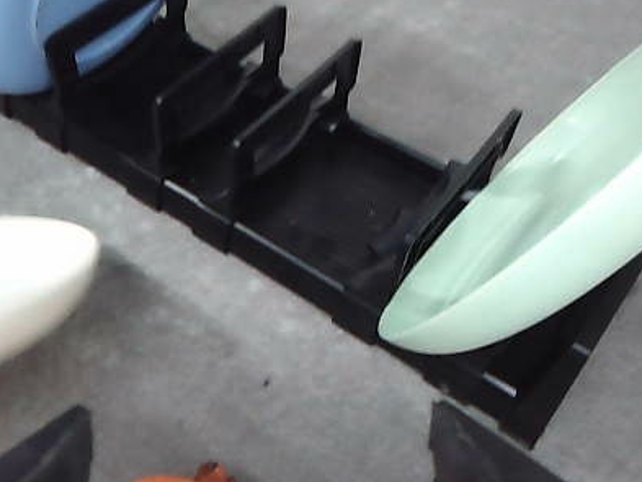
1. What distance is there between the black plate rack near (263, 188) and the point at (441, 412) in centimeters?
29.0 cm
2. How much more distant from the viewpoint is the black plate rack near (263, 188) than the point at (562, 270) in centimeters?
17.8 cm
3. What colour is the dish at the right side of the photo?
The dish at the right is pale green.
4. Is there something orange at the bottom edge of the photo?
Yes, part of an orange object shows at the bottom edge.
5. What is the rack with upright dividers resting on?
The rack is resting on a flat grey surface.
